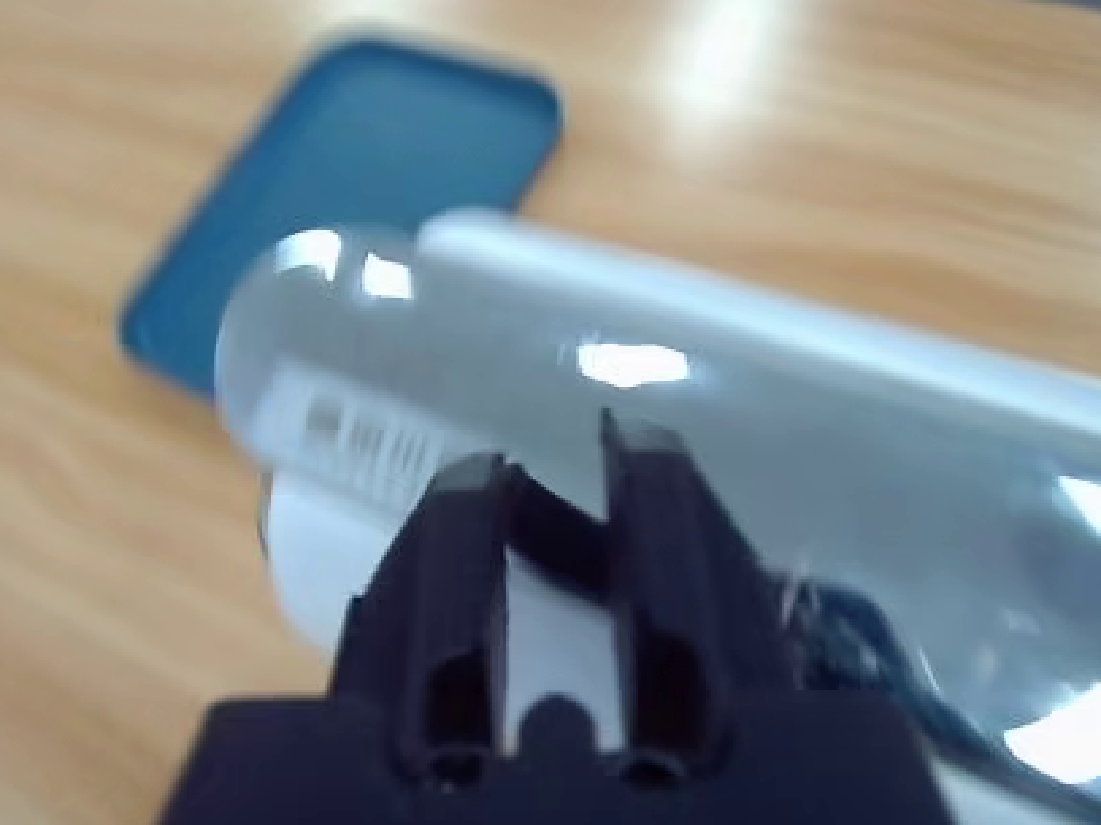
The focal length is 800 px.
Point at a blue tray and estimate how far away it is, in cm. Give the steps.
Pixel: (390, 133)
Opposite edges: (123, 312), (511, 71)
Apparent span = sqrt((511 - 123)^2 + (312 - 71)^2) = 457 px
Actual span: about 24.6 cm
Depth = focal length * actual span / apparent span = 800 * 24.6 / 457 = 43.1 cm
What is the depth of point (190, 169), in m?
0.468
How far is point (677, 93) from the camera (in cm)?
41.6
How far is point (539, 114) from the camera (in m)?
0.426
